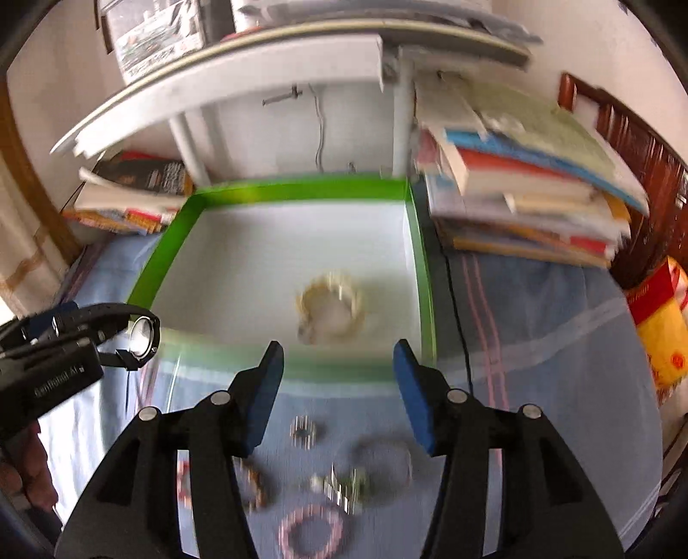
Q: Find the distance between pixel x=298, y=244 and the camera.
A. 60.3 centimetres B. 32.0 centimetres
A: B.
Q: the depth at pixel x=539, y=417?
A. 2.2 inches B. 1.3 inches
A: A.
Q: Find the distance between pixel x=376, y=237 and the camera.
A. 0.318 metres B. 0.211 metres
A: A.
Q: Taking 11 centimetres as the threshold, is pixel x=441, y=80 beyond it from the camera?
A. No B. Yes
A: B.
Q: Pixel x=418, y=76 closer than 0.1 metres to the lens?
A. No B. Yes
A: A.
